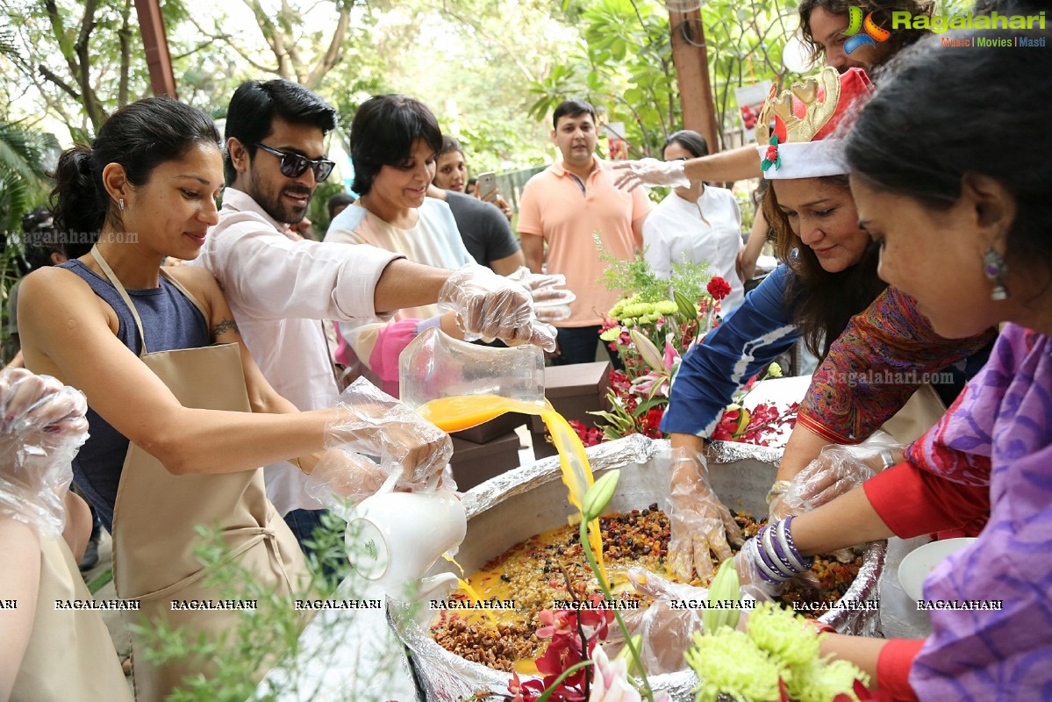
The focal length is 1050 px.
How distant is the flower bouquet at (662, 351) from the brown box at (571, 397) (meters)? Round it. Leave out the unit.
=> 0.46
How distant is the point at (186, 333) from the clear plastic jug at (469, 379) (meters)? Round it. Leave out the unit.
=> 0.58
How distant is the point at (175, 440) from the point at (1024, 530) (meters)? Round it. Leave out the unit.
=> 1.16
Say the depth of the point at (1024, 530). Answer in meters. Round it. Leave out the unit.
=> 1.10
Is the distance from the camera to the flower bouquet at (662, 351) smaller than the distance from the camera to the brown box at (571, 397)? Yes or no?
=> Yes.
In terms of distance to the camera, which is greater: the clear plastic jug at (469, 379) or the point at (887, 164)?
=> clear plastic jug at (469, 379)
